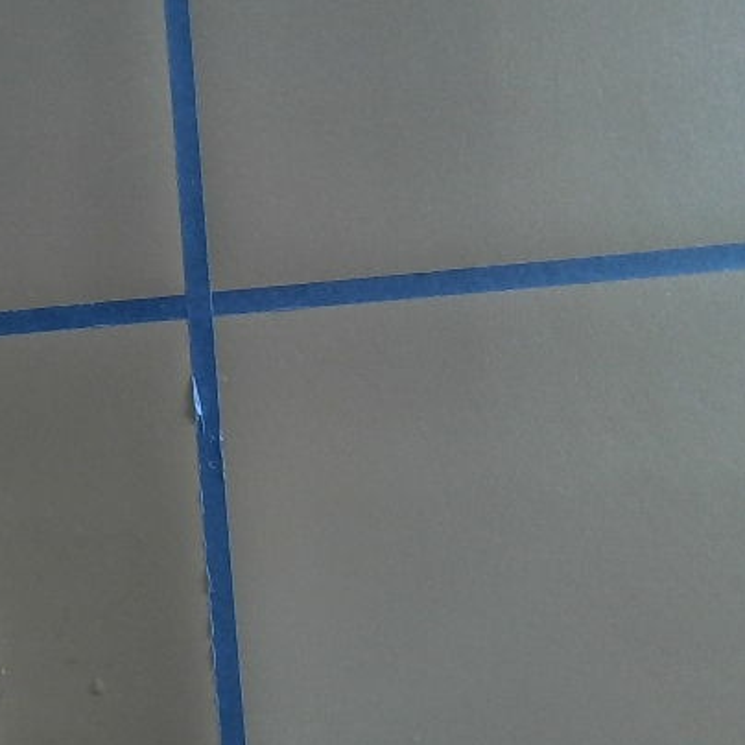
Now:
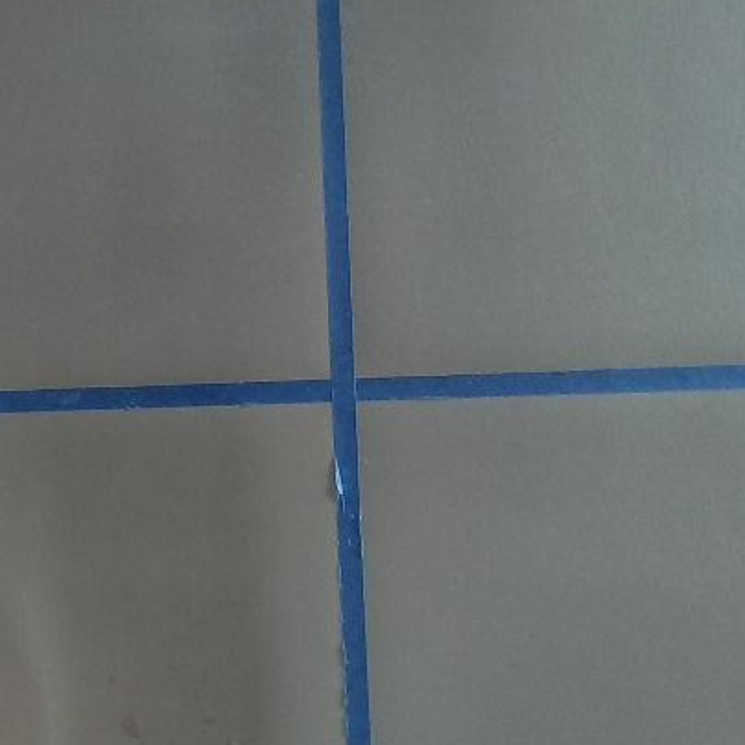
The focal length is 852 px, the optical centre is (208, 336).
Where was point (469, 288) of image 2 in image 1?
[326, 190]
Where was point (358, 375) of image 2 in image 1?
[214, 288]
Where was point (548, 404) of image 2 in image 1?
[412, 308]
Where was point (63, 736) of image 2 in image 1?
out of view
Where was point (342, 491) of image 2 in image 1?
[201, 412]
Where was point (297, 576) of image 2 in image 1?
[158, 503]
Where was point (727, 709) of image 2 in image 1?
[606, 615]
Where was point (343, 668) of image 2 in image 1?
[210, 597]
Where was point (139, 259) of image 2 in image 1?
out of view
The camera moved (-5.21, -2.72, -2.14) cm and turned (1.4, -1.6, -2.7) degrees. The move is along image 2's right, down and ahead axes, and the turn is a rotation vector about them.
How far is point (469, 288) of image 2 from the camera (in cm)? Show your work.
Match in image 1: (326, 190)
Lens distortion: small
Without the rotation = (326, 190) rotated by (-1.4, 1.6, 2.7) degrees = (356, 217)
Shift in x = 356 − 469 = -113 px
Pixels from centre = 356 − 208 = 148 px
Depth = (focal length × move right − pixels from centre × move ahead) / shift = (852 × (-5.21) − 148 × (-2.14)) / (-113) = (-4438.92 − (-316.72)) / (-113) = -4122.2 / (-113) = 36.5 cm
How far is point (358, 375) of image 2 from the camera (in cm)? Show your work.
Match in image 1: (214, 288)
Lens distortion: small
Without the rotation = (214, 288) rotated by (-1.4, 1.6, 2.7) degrees = (240, 310)
Shift in x = 240 − 358 = -118 px
Pixels from centre = 240 − 208 = 32 px
Depth = (focal length × move right − pixels from centre × move ahead) / shift = (852 × (-5.21) − 32 × (-2.14)) / (-118) = (-4438.92 − (-68.48)) / (-118) = -4370.44 / (-118) = 37.0 cm
